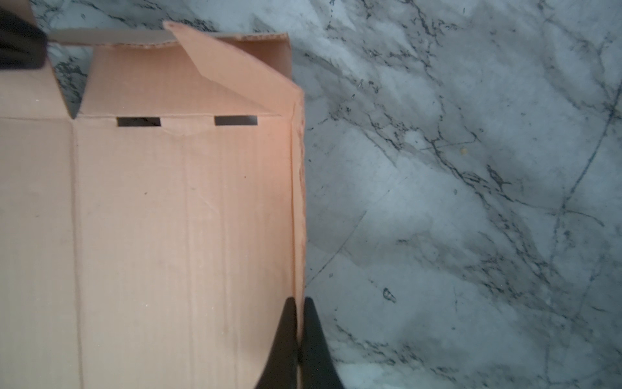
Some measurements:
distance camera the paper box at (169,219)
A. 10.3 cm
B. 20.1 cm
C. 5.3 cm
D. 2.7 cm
A.
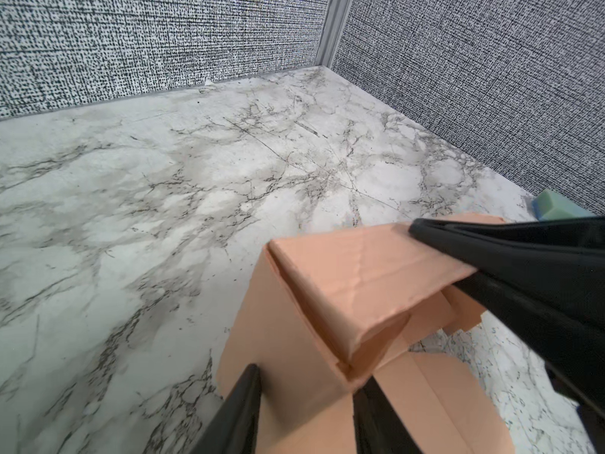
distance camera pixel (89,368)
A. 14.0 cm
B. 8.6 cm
A.
